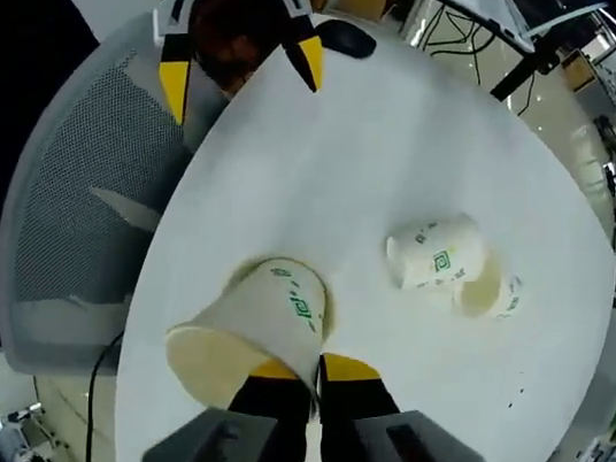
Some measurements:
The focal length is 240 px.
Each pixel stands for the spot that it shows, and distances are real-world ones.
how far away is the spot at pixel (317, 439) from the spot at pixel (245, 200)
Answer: Roughly 29.8 cm.
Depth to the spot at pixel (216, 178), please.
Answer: Roughly 25.2 cm.
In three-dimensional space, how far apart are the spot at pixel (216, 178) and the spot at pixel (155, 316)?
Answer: Roughly 17.6 cm.
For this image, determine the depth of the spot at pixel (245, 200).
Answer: Roughly 25.0 cm.
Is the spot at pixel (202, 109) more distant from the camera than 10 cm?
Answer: Yes.
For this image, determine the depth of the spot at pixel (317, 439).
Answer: Roughly 21.1 cm.
